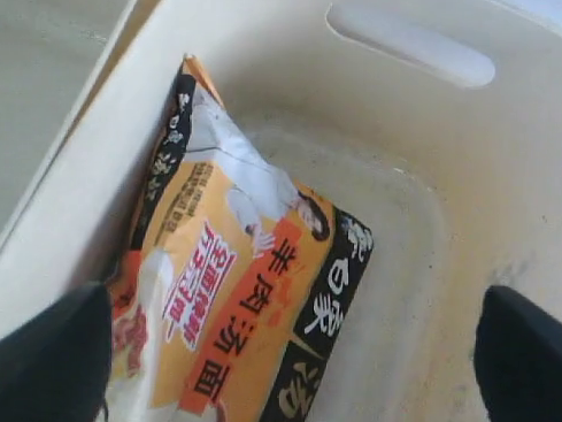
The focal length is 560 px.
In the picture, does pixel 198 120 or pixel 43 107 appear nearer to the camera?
pixel 198 120

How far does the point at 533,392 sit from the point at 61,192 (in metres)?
0.141

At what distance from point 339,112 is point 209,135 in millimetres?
101

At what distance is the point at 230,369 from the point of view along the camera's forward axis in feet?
0.778

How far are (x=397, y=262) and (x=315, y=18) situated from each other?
0.143m

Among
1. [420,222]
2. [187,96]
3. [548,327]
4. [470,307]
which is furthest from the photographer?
[420,222]

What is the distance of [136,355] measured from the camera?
0.191 meters

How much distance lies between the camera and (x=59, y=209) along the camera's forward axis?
182 millimetres

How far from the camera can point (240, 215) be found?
22.3 centimetres

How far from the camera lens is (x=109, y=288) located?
21.3 cm

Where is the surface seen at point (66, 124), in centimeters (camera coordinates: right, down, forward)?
(-6.5, -2.6, 17.4)

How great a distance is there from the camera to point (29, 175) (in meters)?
0.311

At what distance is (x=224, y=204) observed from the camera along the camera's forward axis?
216mm

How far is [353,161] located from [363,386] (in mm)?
120

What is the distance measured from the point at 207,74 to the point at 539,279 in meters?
0.155

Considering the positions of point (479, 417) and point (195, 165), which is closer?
point (195, 165)

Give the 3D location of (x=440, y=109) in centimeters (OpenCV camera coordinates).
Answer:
(7.5, -4.8, 26.1)

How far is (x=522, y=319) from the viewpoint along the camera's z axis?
10.2 cm

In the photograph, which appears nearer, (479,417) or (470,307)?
(479,417)

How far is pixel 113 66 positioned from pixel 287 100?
0.426 feet

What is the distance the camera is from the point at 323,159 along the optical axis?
319 millimetres

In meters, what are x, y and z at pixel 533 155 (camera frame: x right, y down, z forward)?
(0.105, -0.023, 0.232)

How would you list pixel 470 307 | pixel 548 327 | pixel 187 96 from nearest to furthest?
1. pixel 548 327
2. pixel 187 96
3. pixel 470 307
